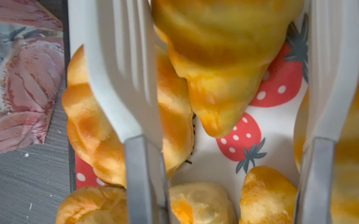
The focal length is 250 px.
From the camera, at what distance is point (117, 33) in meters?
0.091

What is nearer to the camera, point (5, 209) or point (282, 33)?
point (282, 33)

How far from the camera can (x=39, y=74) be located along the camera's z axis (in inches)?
9.20

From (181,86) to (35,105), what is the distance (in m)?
0.142

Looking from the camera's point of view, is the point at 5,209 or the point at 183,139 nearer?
the point at 183,139

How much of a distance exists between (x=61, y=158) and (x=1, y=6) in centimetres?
12.2

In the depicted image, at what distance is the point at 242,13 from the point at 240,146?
8.0 centimetres

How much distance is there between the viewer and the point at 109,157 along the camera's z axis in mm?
195

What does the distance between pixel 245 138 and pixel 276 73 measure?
0.142 feet

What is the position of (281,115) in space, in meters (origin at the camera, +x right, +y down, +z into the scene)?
(0.063, 0.002, 0.149)

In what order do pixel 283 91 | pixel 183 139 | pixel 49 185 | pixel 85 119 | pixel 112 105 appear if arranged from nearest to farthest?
pixel 112 105, pixel 283 91, pixel 183 139, pixel 85 119, pixel 49 185

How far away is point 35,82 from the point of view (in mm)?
234

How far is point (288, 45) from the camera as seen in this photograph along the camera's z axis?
14.5cm

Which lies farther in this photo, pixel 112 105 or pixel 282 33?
pixel 282 33

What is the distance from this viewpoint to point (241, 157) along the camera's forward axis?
0.165 m

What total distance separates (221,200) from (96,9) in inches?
4.51

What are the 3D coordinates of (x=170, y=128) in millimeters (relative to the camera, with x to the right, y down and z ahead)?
(-5, 10, 166)

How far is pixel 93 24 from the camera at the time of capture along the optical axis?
0.082 m

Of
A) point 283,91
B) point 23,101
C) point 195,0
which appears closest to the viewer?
point 195,0

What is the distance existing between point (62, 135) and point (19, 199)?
0.380 ft

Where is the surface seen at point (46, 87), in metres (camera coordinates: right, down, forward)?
(-0.107, -0.016, 0.244)

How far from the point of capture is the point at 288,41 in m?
0.144

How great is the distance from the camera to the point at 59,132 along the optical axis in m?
0.265
